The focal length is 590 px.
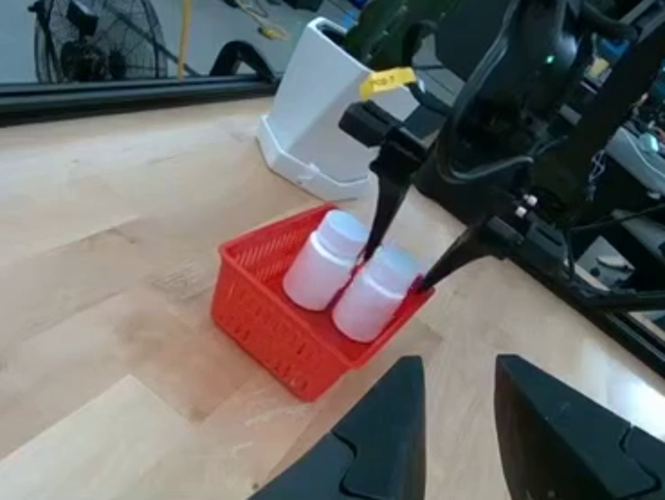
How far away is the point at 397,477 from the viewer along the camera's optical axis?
0.203ft

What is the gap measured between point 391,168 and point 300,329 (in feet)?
0.435

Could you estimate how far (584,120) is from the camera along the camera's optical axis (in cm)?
65.2

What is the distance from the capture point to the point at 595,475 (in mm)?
59

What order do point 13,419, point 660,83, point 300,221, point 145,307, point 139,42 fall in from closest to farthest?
point 13,419
point 145,307
point 300,221
point 660,83
point 139,42

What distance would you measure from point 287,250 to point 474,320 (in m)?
0.233

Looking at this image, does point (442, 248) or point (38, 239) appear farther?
point (442, 248)

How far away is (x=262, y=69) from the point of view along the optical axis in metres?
0.751

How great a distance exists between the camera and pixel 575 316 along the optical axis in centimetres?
73.6

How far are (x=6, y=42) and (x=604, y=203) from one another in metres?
2.221

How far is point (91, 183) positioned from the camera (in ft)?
1.459

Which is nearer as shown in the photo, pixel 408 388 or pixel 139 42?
pixel 408 388

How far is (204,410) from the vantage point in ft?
1.104

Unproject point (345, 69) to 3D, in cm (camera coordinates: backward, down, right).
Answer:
(-54.2, -16.5, 1.3)

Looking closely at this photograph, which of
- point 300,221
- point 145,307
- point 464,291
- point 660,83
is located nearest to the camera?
point 145,307

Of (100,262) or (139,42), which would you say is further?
(139,42)

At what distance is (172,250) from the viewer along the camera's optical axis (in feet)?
1.423

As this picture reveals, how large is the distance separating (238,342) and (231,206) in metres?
0.166

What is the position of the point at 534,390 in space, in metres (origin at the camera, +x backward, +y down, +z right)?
(-0.084, 0.021, 0.030)

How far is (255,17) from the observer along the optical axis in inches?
164.25

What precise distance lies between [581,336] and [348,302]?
0.395m

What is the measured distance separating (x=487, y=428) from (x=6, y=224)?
1.195 feet

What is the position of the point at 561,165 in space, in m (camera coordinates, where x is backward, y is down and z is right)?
(-0.696, -0.105, 0.283)
